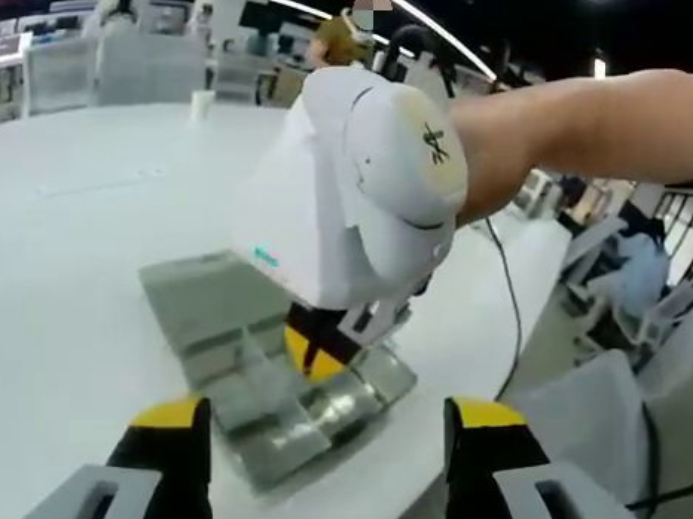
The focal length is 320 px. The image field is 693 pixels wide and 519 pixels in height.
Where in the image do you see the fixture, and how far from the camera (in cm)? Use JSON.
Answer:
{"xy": [263, 381], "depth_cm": 22.7}

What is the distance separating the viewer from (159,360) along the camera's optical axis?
23.1 centimetres

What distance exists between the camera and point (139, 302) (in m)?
0.27

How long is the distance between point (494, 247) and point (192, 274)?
672mm

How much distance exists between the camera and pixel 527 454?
6.7 cm

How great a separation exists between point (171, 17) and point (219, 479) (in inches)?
184.59

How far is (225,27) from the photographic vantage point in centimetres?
289.0

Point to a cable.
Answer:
[513,298]

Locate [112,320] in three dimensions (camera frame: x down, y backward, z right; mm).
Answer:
(58, -237, -222)

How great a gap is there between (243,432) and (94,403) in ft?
0.42

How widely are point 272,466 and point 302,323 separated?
0.12 metres

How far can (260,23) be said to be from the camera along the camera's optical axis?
9.793 feet

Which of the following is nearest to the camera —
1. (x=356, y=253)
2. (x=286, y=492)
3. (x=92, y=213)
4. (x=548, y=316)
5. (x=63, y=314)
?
(x=356, y=253)

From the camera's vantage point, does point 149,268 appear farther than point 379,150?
Yes

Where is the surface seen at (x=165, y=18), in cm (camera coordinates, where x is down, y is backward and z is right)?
(-315.6, -267.3, -224.1)

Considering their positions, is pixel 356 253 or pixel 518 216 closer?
pixel 356 253

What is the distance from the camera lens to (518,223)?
1008 mm

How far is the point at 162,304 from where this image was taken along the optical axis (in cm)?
25.1

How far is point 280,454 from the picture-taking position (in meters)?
0.21
